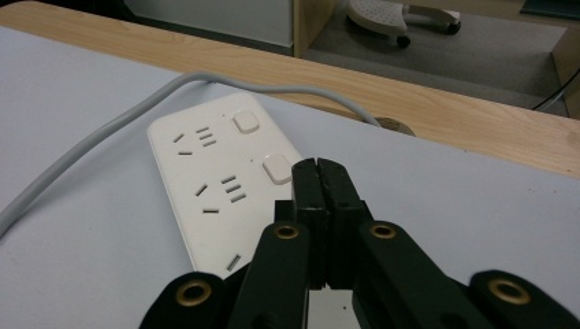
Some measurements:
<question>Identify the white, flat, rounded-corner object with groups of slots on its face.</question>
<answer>It is a power strip with several outlets.</answer>
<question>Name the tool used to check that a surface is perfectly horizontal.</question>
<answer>A spirit level.</answer>
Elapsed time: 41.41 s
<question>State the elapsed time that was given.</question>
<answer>41.41 s</answer>
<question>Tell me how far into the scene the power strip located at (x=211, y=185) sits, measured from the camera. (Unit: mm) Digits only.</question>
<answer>149</answer>
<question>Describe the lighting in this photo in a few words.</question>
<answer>Dim, fairly even indoor lighting.</answer>
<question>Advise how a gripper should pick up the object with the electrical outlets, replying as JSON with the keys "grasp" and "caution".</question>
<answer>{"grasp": "close the jaws across the narrow sides of the body", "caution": "keep the tips out of the slots and avoid tugging the cord"}</answer>
